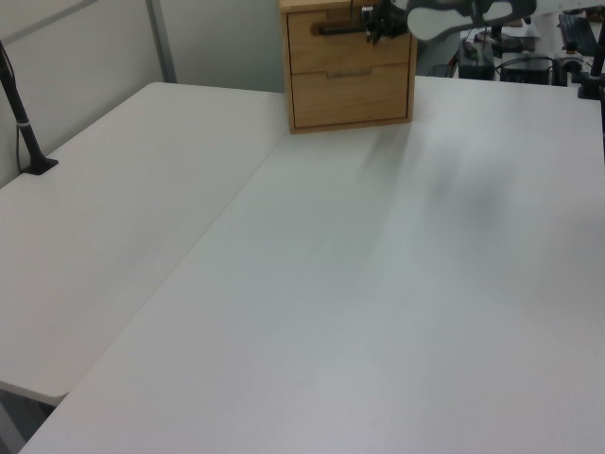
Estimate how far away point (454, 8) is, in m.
1.05
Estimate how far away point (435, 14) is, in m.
1.07
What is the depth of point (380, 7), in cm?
127.8
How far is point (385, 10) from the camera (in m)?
1.27
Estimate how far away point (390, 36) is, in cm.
137.5
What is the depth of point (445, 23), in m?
1.07
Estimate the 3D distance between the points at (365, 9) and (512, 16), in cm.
40.8
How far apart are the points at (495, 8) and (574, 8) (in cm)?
12.6
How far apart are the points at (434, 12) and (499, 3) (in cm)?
12.5
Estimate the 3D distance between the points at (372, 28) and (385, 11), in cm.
9.1
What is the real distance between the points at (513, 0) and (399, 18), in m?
0.34
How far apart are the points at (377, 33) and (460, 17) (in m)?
0.37
